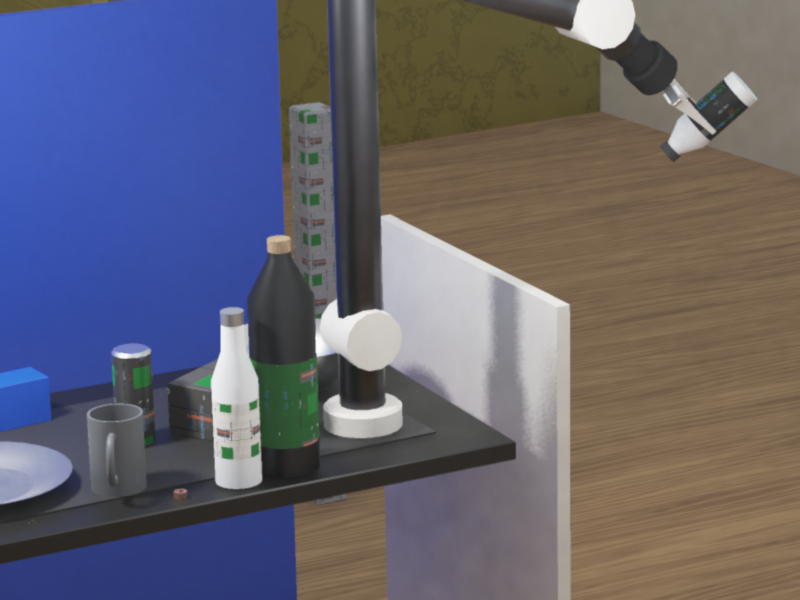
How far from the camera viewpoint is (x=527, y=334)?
3675 mm

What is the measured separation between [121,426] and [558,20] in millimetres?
795

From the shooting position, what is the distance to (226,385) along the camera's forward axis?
3430mm

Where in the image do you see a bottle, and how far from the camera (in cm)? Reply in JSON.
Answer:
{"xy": [235, 408], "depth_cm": 343.7}

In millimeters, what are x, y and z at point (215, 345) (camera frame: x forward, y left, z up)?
(4242, 291, -72)

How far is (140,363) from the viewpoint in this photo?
358.5cm

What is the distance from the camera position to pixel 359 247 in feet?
11.730

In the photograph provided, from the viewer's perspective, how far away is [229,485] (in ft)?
11.385

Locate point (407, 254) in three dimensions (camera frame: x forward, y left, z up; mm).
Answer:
(3973, -11, 67)

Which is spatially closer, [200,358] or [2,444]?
[2,444]

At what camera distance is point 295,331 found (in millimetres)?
3450

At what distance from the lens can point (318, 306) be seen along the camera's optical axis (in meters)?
5.109

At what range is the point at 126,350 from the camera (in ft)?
11.799

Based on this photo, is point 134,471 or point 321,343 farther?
point 321,343

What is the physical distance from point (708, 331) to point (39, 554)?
10.223 feet

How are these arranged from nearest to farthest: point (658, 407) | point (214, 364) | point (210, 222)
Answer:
point (214, 364), point (210, 222), point (658, 407)

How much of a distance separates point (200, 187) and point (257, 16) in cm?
27.8

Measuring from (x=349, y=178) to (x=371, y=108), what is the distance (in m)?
0.097
